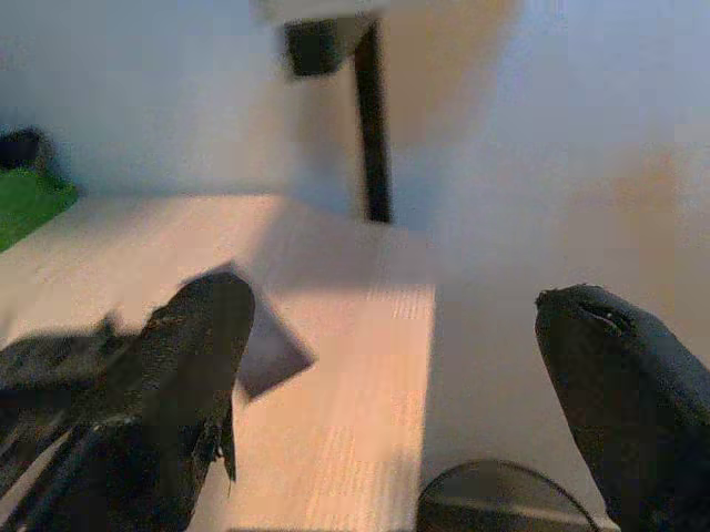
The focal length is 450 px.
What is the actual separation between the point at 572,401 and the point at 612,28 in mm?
332

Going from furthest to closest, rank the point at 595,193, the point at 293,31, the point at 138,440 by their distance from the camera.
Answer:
the point at 595,193
the point at 293,31
the point at 138,440

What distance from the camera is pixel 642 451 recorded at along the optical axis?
0.066 meters

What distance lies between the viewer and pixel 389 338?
27.7 cm

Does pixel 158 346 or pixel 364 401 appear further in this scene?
pixel 364 401

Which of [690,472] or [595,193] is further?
[595,193]

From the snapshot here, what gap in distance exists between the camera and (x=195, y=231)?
0.412 meters

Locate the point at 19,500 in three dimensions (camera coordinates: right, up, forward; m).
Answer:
(-0.038, -0.026, 0.050)

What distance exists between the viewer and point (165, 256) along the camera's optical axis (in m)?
0.379

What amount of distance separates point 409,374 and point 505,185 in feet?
0.755

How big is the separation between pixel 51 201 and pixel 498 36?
0.455 metres

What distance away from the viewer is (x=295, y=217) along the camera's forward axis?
16.14 inches

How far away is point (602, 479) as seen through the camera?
7.7 cm

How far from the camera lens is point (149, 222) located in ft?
1.438

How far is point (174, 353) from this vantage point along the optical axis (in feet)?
0.217

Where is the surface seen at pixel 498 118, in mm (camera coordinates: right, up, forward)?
(116, 122, 373)

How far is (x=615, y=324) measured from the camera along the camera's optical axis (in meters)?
0.076

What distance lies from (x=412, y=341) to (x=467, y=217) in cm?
20.2

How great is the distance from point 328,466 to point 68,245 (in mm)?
345

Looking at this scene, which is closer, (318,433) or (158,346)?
(158,346)

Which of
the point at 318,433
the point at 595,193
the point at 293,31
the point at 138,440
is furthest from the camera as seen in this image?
the point at 595,193

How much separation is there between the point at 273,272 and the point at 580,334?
0.281m

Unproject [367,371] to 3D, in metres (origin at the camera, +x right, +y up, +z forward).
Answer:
(0.005, -0.061, 0.258)
